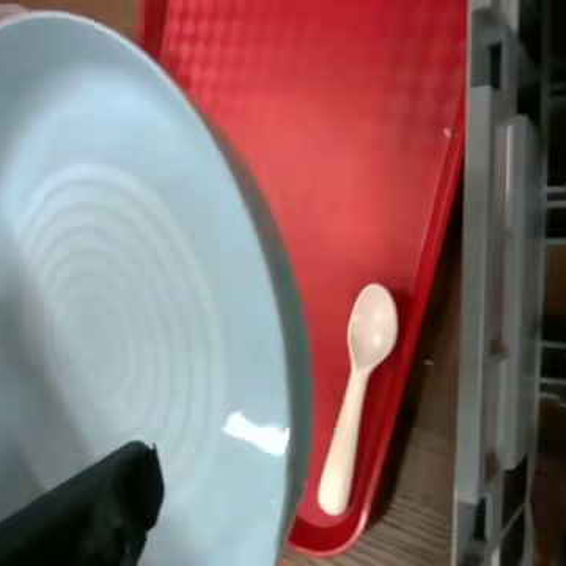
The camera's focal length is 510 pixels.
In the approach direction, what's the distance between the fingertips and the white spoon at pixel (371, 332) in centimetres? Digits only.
20.4

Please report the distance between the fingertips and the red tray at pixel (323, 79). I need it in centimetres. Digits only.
30.2

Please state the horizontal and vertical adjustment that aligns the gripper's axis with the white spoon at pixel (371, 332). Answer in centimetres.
right by 1.8, then down by 8.9

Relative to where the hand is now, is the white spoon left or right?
right

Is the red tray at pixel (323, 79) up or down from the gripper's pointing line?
up

